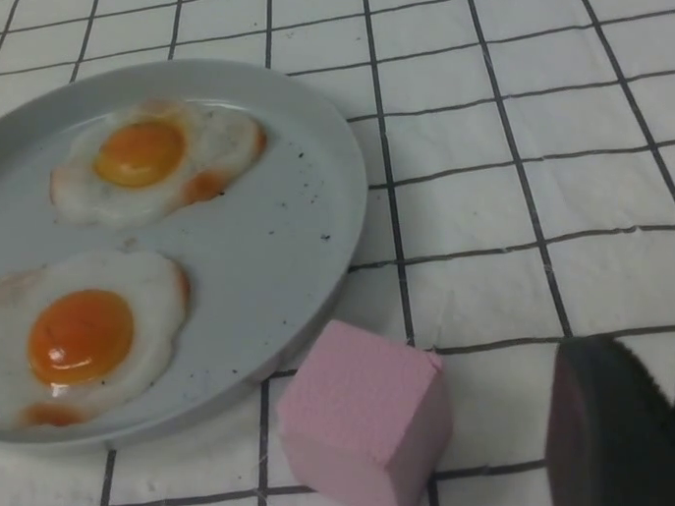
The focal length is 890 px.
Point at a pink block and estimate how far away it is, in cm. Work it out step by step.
Pixel: (364, 420)
Edges: (289, 382), (441, 454)
Apparent size = √((441 − 289)² + (454 − 382)²) = 168 px
Real size ≈ 4.7 cm
Distance = focal length × real size ÷ apparent size = 890 × 4.7 ÷ 168 = 24.9 cm
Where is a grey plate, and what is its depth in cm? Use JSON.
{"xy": [272, 253], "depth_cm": 32.2}
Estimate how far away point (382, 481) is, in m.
0.225
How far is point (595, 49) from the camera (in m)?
0.368
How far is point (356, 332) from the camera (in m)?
0.249
